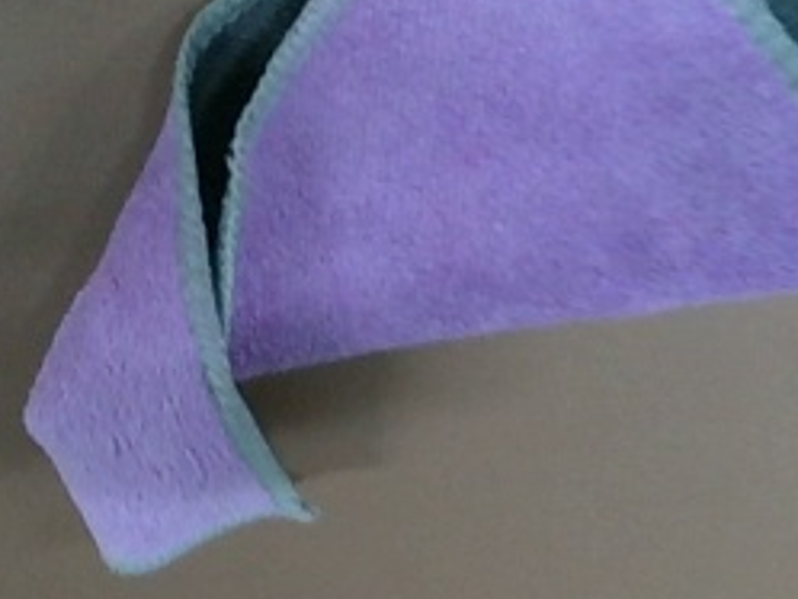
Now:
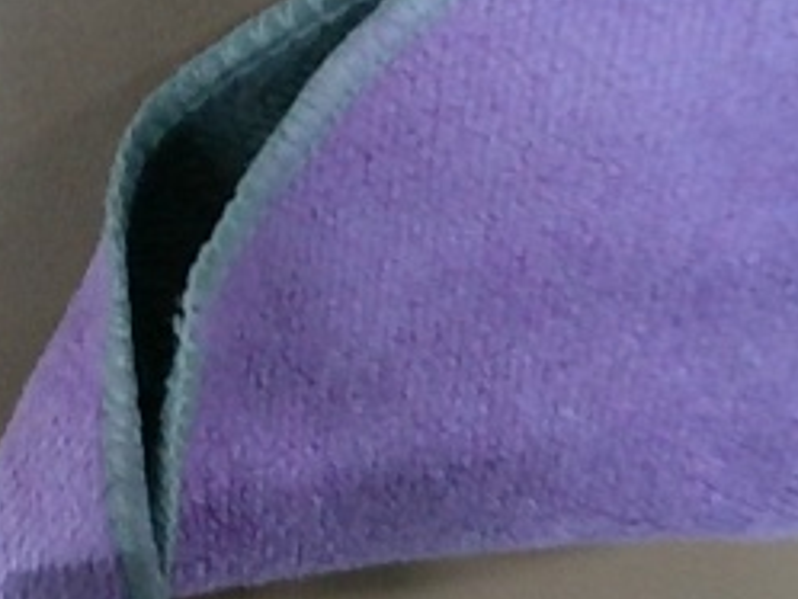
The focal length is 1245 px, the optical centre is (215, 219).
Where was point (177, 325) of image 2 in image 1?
[229, 161]
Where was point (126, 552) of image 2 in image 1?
[192, 329]
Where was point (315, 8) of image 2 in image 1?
out of view
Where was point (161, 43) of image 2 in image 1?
out of view
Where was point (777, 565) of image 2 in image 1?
[655, 349]
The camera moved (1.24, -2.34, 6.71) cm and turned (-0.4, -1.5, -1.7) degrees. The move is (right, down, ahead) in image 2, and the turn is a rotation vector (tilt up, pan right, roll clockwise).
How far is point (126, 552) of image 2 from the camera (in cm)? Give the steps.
Same point in image 1: (192, 329)
Lens distortion: small
Without the rotation = (192, 329) rotated by (0.4, 1.5, 1.7) degrees = (221, 320)
Shift in y = 320 - 552 = -232 px
Pixels from centre = 320 - 219 = 101 px
Depth = (focal length · move down - pixels from centre · move ahead) / shift = (1245 · (-2.34) - 101 · 6.71) / (-232) = (-2913.3 - 677.71) / (-232) = -3591.01 / (-232) = 15.5 cm
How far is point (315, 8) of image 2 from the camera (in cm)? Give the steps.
Same point in image 1: out of view, so can't triangulate
Depth ≈ 15.5 cm
